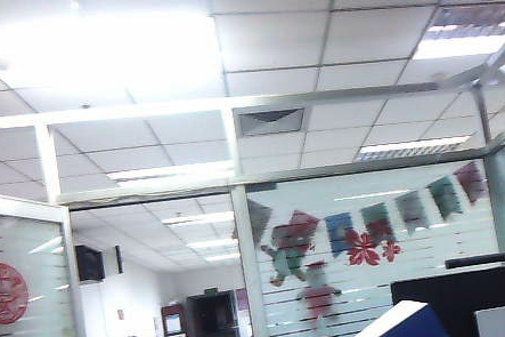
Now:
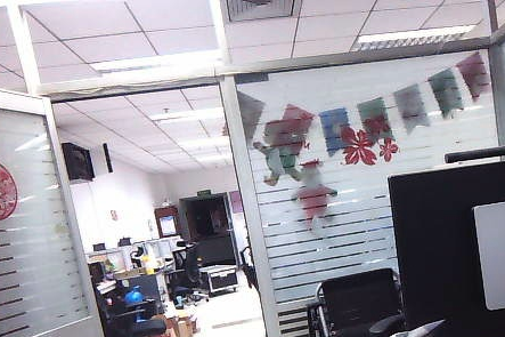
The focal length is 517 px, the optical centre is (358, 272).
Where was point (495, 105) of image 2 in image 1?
[492, 209]
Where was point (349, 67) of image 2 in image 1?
[352, 176]
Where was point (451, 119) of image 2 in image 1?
[451, 221]
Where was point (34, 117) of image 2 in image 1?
[52, 224]
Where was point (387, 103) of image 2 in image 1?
[388, 207]
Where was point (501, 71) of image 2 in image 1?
[496, 178]
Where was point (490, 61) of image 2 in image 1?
[485, 169]
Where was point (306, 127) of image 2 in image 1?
[311, 230]
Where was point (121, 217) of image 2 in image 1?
[127, 316]
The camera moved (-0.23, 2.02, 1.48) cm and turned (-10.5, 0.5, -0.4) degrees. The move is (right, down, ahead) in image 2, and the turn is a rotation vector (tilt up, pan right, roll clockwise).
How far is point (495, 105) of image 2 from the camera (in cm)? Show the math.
In image 1: (492, 209)
Lens distortion: small
With the camera's turn undone = (492, 209) rotated by (10.5, -0.5, 0.4) degrees = (493, 111)
Shift in y = 111 - 105 = 6 px, too small to triangulate
Depth ≈ 297.1 cm
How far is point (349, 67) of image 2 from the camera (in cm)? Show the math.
In image 1: (352, 176)
Lens distortion: small
With the camera's turn undone = (352, 176) rotated by (10.5, -0.5, 0.4) degrees = (348, 73)
Shift in y = 73 - 67 = 6 px, too small to triangulate
Depth ≈ 276.1 cm
